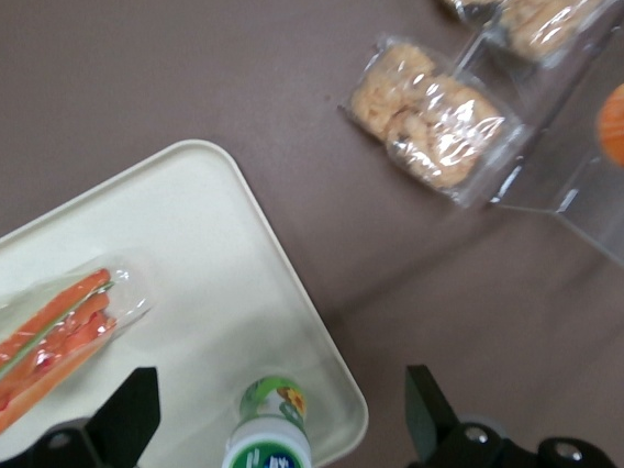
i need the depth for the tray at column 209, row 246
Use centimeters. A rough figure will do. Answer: I'd say 32 centimeters.
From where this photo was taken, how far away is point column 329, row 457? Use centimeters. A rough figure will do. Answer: It's 33 centimeters away.
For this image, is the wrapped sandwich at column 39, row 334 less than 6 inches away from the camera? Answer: no
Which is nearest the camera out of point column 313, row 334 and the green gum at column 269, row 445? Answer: That's the green gum at column 269, row 445.
